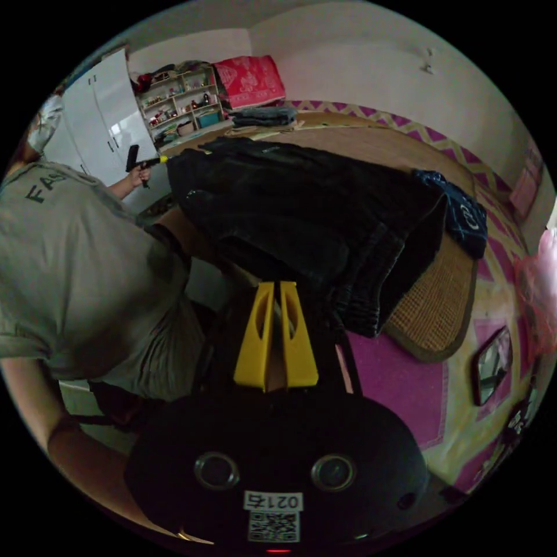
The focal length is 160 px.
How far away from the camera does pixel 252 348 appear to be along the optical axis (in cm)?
6.9

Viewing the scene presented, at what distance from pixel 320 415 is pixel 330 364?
25mm

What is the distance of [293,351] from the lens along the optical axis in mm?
68

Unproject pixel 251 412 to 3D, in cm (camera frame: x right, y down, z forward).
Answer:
(-0.9, 4.2, 4.3)

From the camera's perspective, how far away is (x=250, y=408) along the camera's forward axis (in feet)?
0.145

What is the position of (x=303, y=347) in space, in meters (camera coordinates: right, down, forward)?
(0.011, 0.029, 0.070)

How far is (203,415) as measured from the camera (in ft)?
0.133

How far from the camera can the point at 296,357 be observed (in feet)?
0.216

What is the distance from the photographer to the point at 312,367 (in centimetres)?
6.1

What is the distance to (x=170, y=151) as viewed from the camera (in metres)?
0.883

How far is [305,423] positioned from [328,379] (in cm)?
2.2

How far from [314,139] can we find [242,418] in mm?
962

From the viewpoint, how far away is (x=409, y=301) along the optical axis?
0.211m

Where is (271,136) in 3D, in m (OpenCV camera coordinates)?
(-0.044, -0.799, 0.688)

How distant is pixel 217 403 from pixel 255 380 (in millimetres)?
17

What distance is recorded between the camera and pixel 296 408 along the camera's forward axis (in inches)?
1.75
